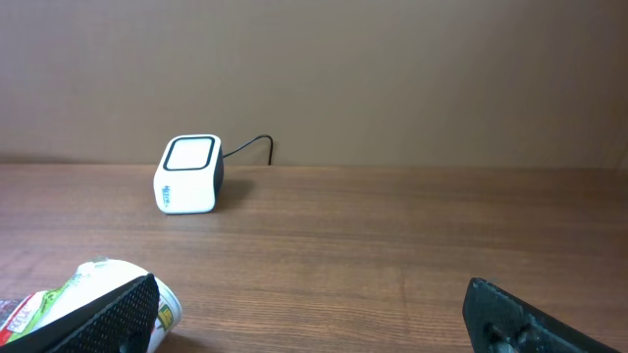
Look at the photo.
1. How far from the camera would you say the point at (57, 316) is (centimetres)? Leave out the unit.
22.5
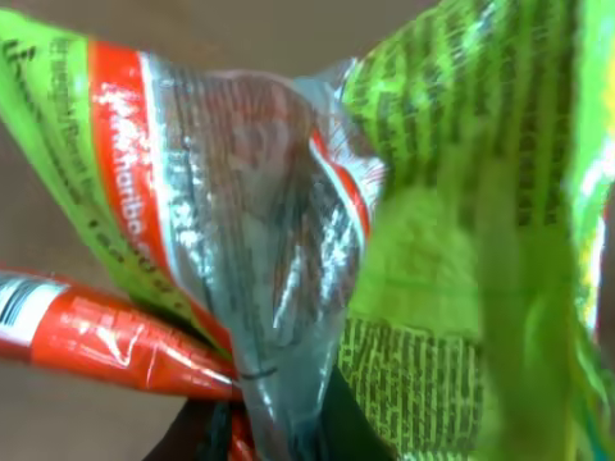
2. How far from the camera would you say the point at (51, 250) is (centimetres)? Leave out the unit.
36.7
